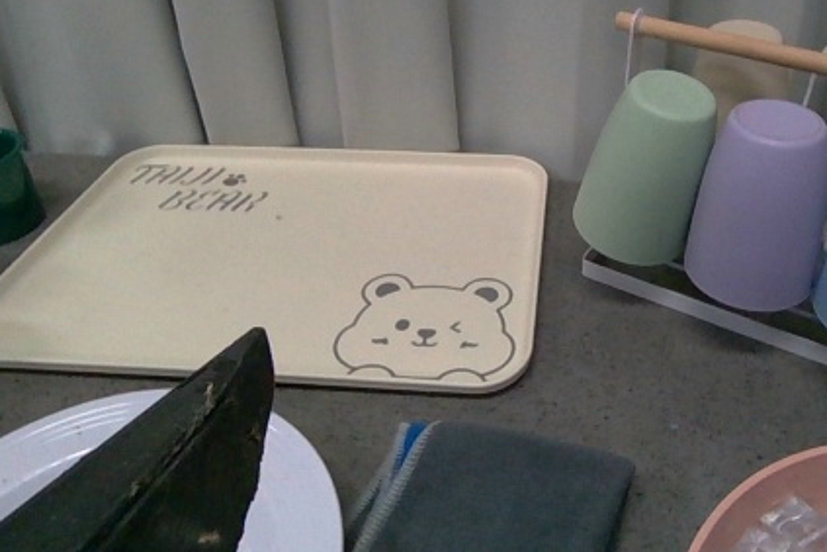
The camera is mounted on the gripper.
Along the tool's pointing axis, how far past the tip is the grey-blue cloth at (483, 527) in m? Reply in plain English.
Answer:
The forward offset of the grey-blue cloth from the gripper's fingertips along the tool axis is 0.161 metres.
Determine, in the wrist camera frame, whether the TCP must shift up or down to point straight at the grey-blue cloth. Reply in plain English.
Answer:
In the wrist camera image, pointing straight at the grey-blue cloth requires the gripper to move down.
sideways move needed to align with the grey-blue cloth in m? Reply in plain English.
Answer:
Centering the tool tip on the grey-blue cloth calls for a sideways translation of 0.023 metres left.
